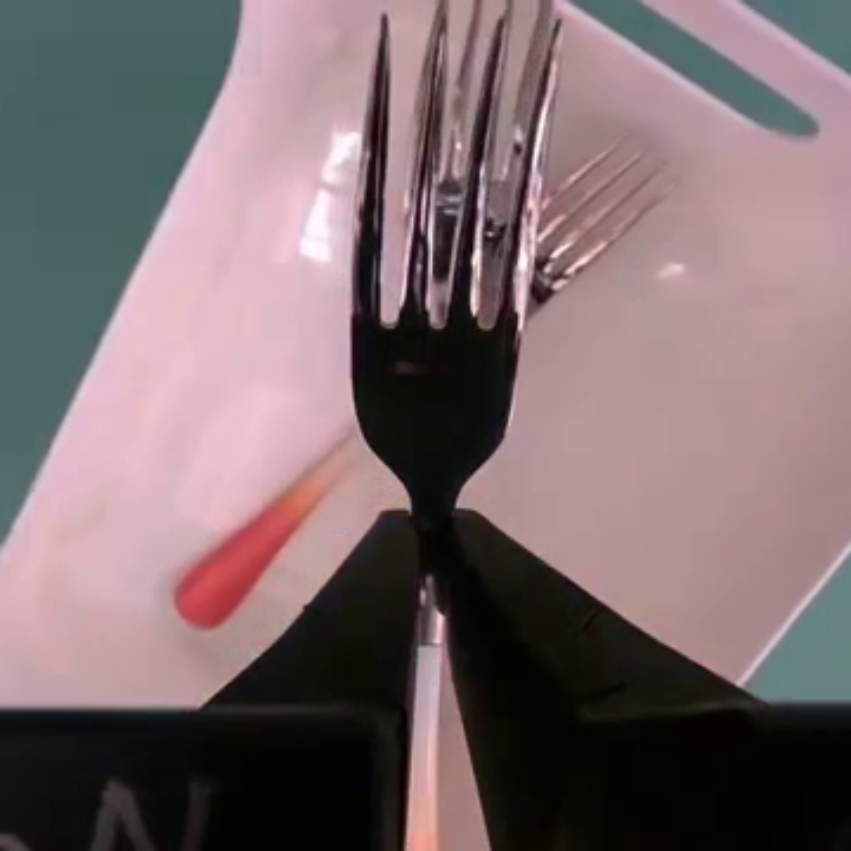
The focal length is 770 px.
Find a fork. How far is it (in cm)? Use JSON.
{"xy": [431, 362], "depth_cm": 10.3}
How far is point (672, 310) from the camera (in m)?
0.205
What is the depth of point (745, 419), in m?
0.213
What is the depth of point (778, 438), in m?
0.215
